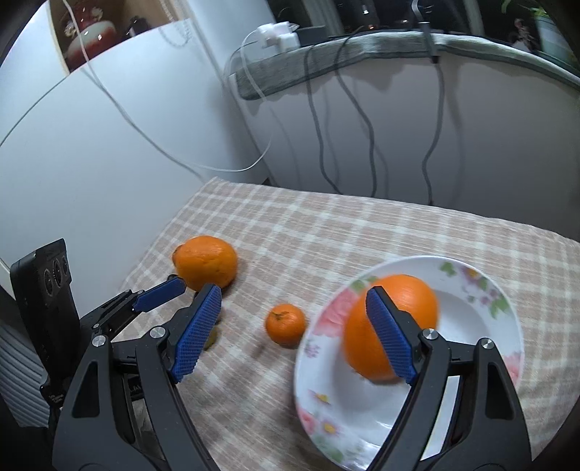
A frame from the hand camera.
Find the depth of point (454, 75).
about 21 cm

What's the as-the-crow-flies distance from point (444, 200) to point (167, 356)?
about 51 cm

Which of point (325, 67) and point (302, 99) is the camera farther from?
point (302, 99)

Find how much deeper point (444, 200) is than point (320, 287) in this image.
about 17 cm

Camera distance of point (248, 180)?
about 59 cm

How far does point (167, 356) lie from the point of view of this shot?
about 6 cm

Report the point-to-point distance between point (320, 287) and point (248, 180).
about 45 cm

